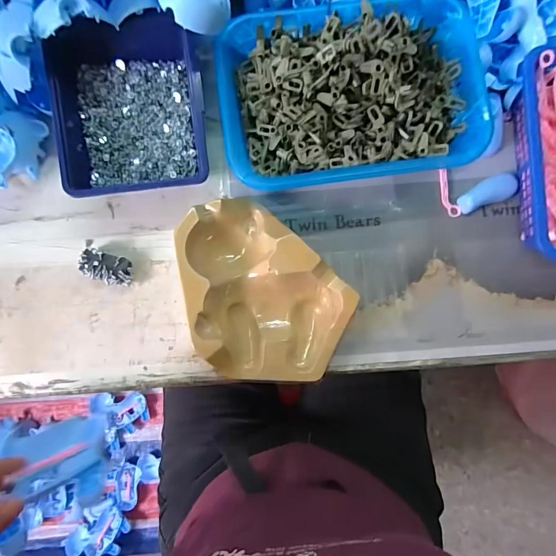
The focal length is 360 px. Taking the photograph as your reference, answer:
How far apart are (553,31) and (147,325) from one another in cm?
51.8

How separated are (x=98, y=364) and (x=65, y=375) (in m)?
0.035

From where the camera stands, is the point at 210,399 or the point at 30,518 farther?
the point at 30,518

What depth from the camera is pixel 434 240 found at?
40.0 centimetres

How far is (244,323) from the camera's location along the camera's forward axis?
0.362m

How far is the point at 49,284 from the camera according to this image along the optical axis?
380mm

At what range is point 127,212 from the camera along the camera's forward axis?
40.1cm

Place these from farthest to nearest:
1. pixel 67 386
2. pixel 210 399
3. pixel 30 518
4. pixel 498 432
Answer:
pixel 498 432
pixel 30 518
pixel 210 399
pixel 67 386

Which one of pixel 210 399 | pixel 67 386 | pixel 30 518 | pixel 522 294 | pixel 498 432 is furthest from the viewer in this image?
pixel 498 432

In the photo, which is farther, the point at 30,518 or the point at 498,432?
the point at 498,432

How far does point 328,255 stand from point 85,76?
316 millimetres

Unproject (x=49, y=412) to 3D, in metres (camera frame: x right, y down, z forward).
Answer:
(-0.695, 0.408, 1.024)

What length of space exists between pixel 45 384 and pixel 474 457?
45.19 inches

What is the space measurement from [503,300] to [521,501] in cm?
100.5

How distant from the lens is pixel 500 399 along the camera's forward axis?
3.462 ft

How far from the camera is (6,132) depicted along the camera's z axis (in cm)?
36.3

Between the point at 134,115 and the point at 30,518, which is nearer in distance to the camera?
the point at 134,115

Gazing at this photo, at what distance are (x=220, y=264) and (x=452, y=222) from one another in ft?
0.855

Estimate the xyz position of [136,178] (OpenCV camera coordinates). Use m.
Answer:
(-0.152, -0.106, 0.378)

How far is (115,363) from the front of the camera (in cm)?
36.8

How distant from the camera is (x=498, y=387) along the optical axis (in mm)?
1057

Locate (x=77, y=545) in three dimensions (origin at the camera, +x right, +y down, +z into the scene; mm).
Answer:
(-544, 725, 897)

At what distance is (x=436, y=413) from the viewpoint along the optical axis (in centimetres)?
105.6
